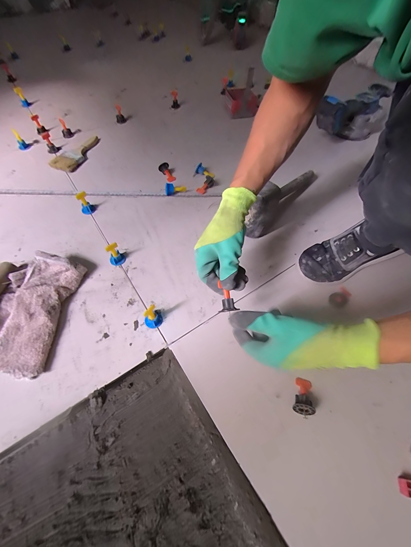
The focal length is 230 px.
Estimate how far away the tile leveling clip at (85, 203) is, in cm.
57.0
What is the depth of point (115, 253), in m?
0.480
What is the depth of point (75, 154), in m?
0.696
